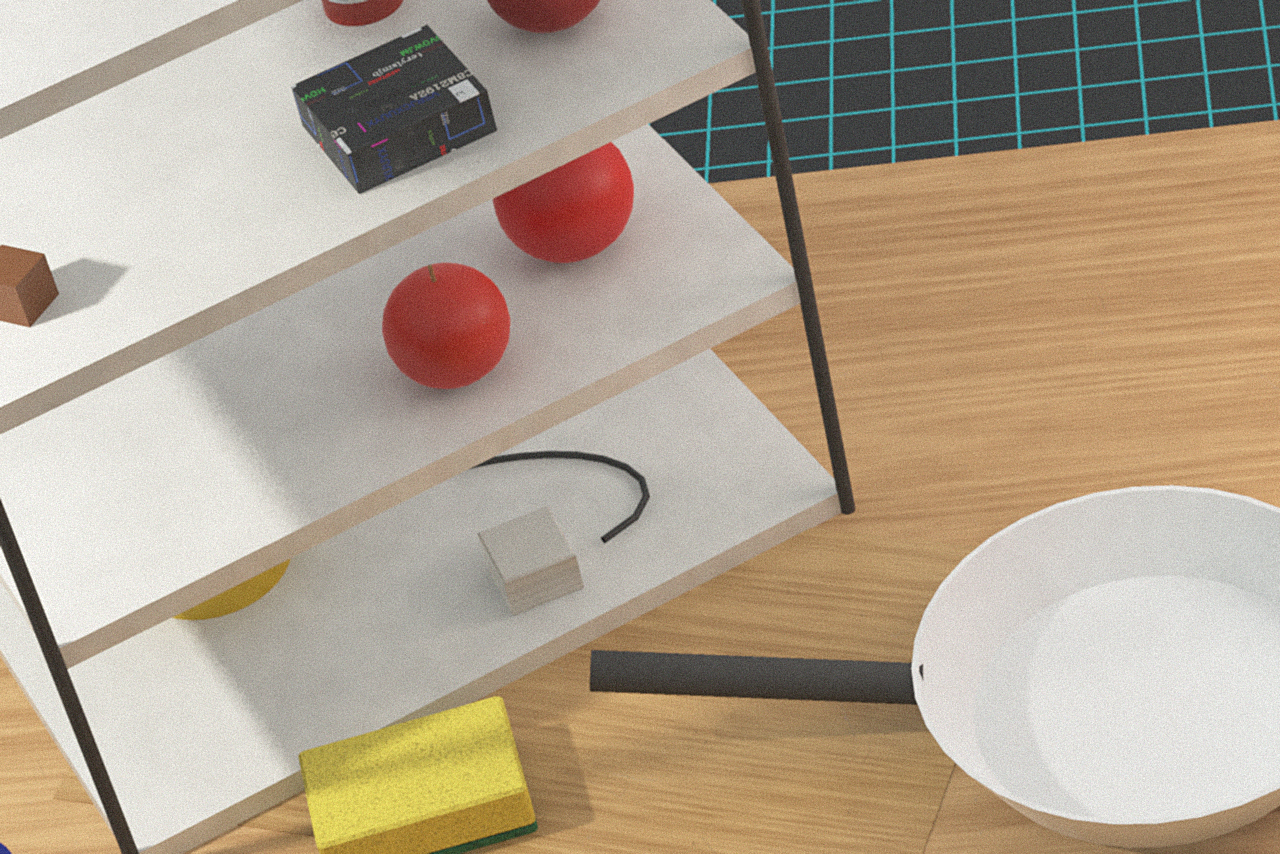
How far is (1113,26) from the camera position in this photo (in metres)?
3.764

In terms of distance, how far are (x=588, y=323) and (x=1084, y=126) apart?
1663 mm

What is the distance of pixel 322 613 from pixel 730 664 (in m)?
0.271

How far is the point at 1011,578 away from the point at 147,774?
1.559 feet

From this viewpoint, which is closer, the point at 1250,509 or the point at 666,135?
the point at 1250,509

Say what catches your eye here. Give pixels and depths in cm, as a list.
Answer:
- pan (1075, 666): 205.5 cm
- block (24, 285): 188.8 cm

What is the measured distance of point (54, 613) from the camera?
1.976 m

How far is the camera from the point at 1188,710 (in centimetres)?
201.8

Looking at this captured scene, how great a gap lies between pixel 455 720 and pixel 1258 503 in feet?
1.440

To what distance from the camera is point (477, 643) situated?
2.131 m

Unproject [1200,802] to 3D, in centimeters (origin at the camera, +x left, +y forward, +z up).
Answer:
(-28.3, 197.0, -18.9)

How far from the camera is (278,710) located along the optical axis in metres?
2.119

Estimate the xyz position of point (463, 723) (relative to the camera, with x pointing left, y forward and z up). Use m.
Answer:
(0.093, 2.059, -0.156)

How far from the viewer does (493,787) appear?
2021 mm

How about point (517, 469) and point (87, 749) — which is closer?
point (87, 749)

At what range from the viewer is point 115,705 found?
2.145 metres

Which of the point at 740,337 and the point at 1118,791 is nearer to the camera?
the point at 1118,791

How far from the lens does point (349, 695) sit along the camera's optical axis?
6.950ft
